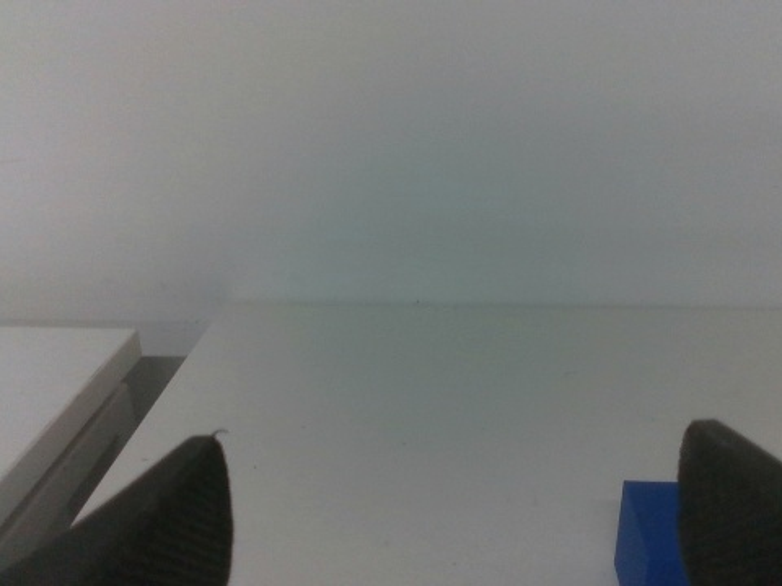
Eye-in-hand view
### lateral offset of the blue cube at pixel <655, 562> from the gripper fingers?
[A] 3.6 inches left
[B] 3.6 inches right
B

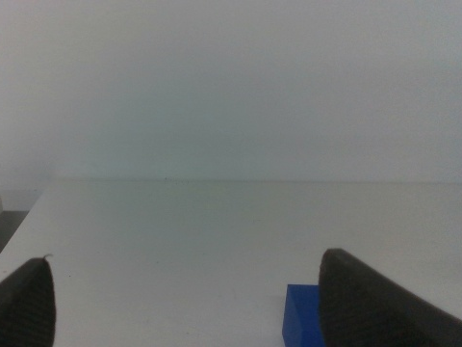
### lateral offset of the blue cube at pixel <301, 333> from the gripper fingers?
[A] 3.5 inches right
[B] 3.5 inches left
A

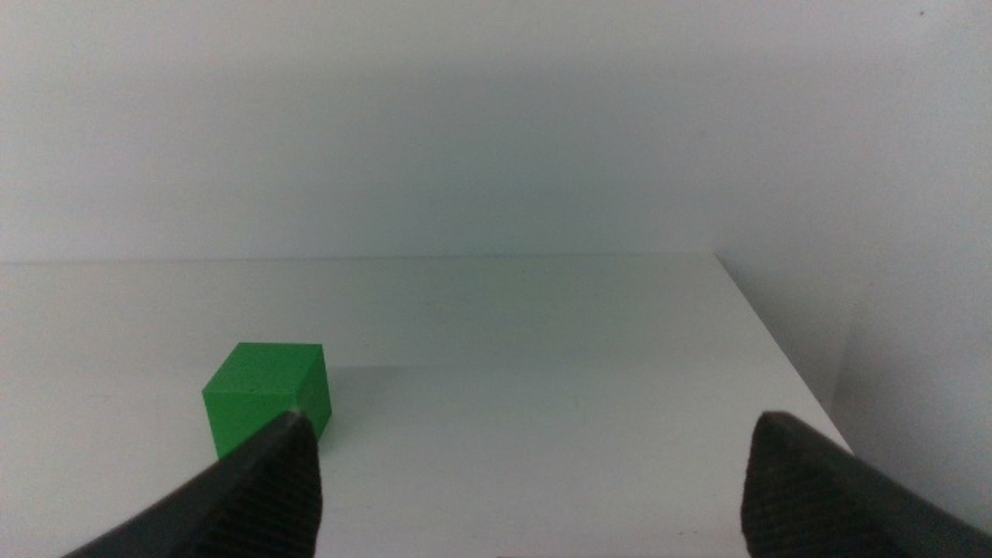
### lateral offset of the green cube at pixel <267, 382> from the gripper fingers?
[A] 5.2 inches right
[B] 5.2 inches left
B

